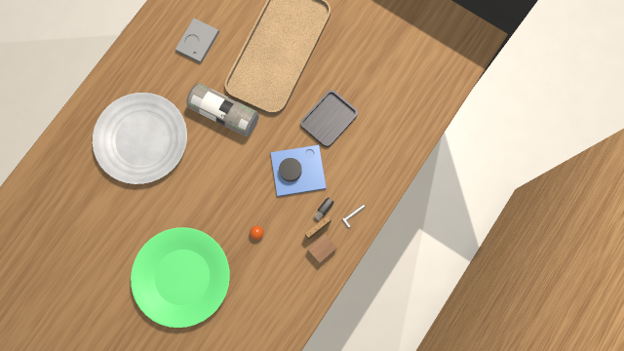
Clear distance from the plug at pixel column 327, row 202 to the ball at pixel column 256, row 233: 98 millimetres
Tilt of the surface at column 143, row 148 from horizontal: 0°
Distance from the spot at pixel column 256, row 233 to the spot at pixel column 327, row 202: 144 millimetres
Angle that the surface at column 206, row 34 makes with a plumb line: 90°
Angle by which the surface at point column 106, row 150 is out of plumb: 68°
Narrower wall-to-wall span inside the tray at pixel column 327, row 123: 67 millimetres
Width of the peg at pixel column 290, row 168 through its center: 43 millimetres
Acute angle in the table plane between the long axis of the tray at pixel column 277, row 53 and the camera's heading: 26°
